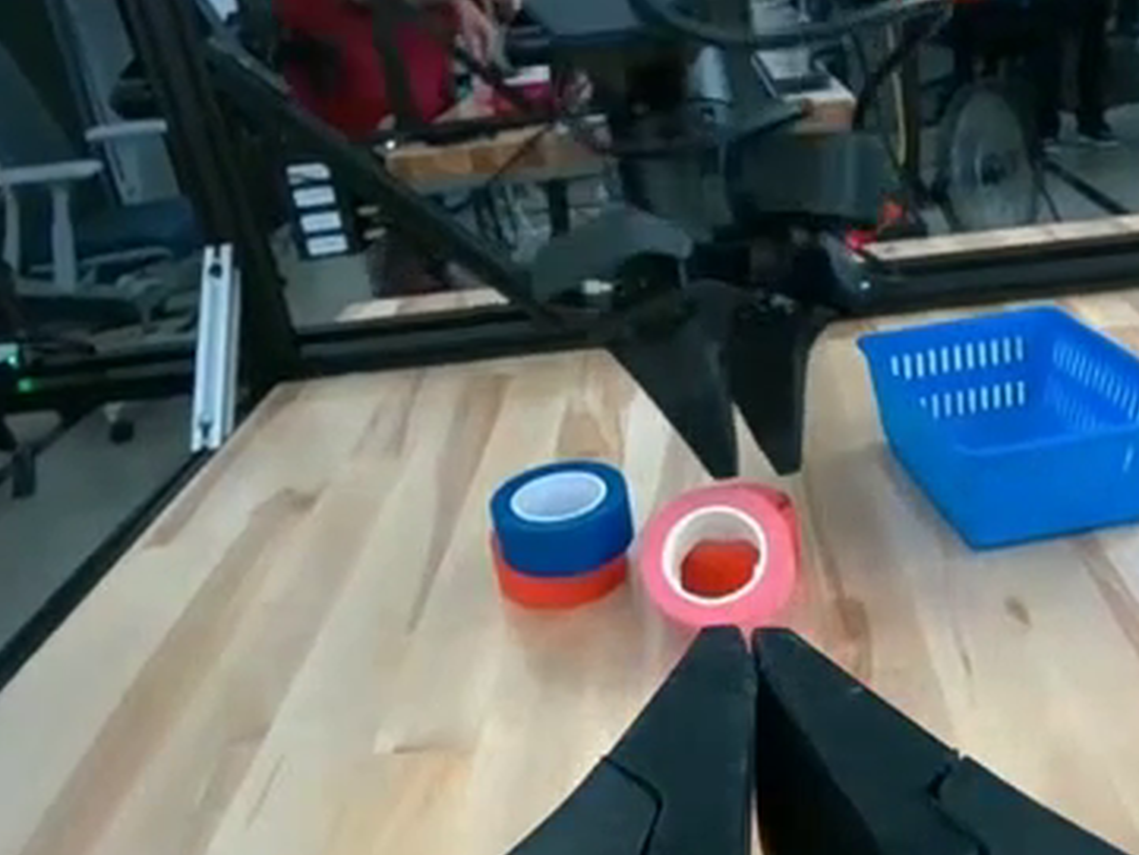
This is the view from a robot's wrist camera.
Q: How wide does the blue roll @ x=560, y=503 measure? Reply in plain English.
A: Just about 5.7 centimetres.
Q: Estimate the distance that separates the pink tape @ x=733, y=512 and the blue roll @ x=560, y=503. Reply in plain English.
A: They're about 8.0 centimetres apart.
Q: From this vantage point, how far off is the blue roll @ x=560, y=503? Reply in plain English.
A: Somewhere near 46.0 centimetres.
